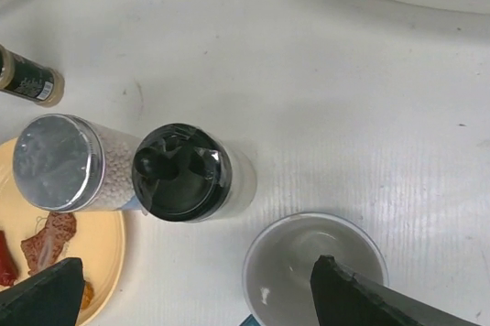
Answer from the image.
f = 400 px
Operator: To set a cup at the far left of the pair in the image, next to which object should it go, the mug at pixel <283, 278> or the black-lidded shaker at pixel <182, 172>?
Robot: the black-lidded shaker
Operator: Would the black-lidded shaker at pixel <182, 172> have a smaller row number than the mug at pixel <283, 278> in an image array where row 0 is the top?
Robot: yes
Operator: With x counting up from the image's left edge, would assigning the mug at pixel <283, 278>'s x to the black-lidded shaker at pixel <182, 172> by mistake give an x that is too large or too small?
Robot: too large
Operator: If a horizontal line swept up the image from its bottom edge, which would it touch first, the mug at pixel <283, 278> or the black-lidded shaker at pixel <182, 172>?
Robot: the mug
